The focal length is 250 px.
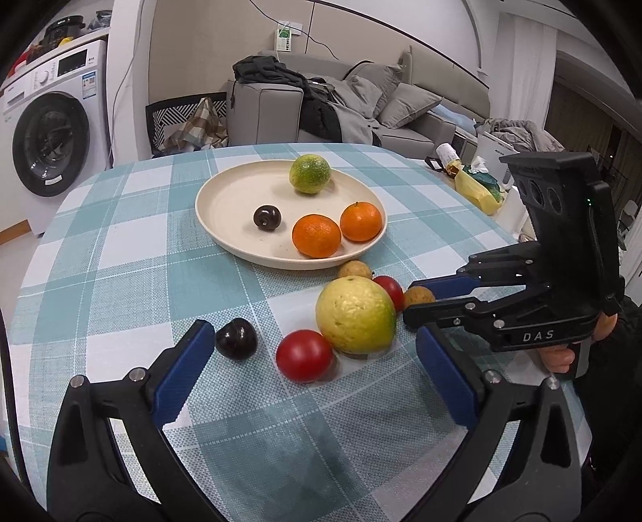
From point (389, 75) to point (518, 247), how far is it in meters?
1.403

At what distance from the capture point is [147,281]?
0.167m

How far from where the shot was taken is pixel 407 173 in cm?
43.4

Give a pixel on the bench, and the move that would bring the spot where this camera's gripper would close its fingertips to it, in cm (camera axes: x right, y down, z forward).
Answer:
[120, 261], offset (-17.5, -2.6, 4.4)

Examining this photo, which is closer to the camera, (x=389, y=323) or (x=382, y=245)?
(x=389, y=323)

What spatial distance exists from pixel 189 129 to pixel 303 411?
57.58 inches

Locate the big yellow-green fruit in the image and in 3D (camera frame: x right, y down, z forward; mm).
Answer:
(355, 315), at (23, 35, 129)

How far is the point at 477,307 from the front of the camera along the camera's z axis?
12.9cm

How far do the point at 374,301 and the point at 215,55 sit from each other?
158.8 centimetres

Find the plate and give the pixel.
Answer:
(225, 237)

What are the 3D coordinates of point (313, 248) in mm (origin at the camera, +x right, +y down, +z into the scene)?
(1, -3, 193)

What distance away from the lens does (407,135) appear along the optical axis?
49.54 inches

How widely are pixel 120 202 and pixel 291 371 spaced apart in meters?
0.292

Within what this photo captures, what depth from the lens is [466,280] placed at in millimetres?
168

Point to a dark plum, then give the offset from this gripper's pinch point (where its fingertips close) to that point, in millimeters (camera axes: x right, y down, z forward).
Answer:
(237, 337), offset (-42, 13, -4)

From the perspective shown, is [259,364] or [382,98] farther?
[382,98]

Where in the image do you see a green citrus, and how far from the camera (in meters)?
(310, 174), 0.266 meters

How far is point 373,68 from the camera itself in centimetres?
113.0

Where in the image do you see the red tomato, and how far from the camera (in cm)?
(304, 354), 12.1 cm

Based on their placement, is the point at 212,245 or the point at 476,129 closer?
the point at 212,245

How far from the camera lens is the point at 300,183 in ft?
0.893

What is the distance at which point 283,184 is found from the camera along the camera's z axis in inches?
11.86

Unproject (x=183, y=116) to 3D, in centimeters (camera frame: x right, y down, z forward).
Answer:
(-77.0, -80.3, 115.1)
